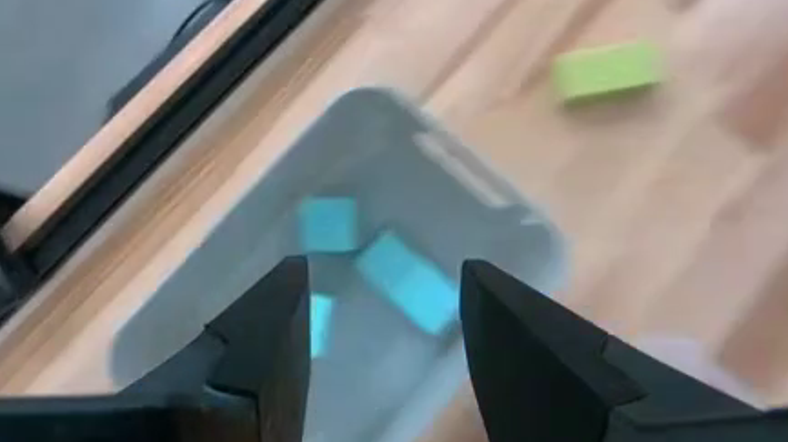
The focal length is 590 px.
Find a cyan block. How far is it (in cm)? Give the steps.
Pixel: (395, 270)
Edge pixels: (371, 246), (452, 319)
Apparent span = sqrt((452 - 371)^2 + (319 - 246)^2) = 109 px
Actual span: about 6.2 cm
Depth = focal length * actual span / apparent span = 590 * 6.2 / 109 = 33.6 cm
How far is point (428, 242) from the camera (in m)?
0.354
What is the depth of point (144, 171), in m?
0.364
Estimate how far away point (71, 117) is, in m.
1.290
